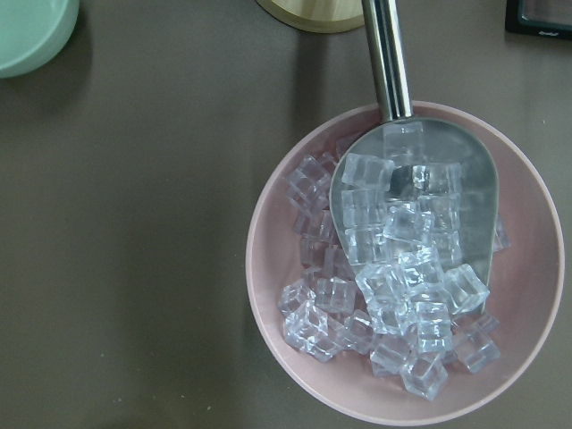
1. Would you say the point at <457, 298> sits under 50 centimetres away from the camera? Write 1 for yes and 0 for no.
1
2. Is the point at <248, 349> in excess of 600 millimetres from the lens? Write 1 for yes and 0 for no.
0
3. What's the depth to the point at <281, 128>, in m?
Approximately 0.348 metres.
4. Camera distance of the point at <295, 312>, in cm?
That's 28.7 centimetres.
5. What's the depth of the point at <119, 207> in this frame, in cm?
The camera is 34.1 centimetres from the point at <119, 207>.
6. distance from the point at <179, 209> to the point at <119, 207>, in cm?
Roughly 4.9 centimetres.
